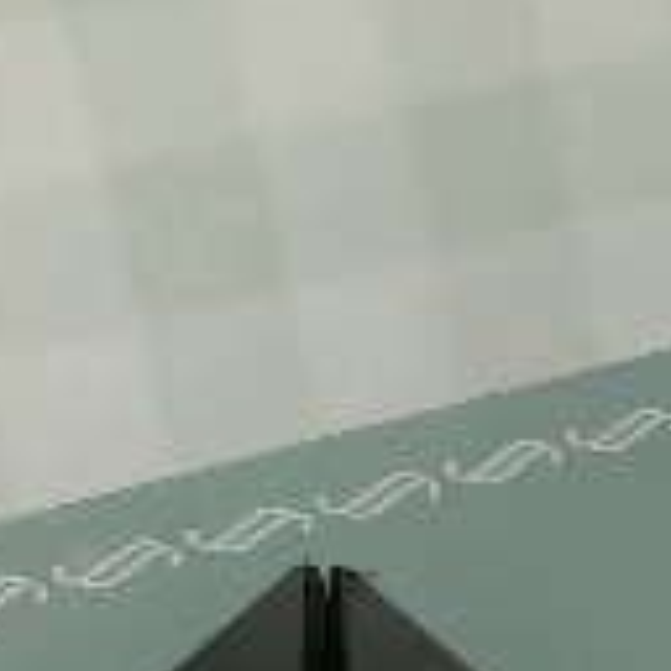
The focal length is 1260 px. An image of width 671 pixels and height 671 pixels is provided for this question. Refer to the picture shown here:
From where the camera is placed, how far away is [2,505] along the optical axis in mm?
315

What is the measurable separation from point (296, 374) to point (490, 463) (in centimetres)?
5.8

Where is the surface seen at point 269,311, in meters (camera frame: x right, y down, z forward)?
(-0.017, -0.006, 0.326)

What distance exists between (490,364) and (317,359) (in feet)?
0.15

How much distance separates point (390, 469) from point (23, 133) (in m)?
0.13

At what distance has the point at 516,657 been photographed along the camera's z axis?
33.7 cm

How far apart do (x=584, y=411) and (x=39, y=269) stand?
0.485 ft

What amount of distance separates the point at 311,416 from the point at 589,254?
8.7 cm

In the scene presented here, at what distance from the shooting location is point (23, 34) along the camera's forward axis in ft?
1.04

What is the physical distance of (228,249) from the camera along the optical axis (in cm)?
32.4

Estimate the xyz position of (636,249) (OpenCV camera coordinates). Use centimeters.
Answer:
(8.1, -2.3, 34.2)

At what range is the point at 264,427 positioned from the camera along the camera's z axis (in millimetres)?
326

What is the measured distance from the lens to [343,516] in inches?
12.97

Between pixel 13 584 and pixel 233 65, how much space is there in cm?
14.3

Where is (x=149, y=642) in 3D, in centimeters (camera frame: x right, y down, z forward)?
(-4.8, 7.9, 32.1)

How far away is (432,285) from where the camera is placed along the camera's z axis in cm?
33.3

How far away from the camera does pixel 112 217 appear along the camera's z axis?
31.9cm

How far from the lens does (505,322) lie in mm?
336
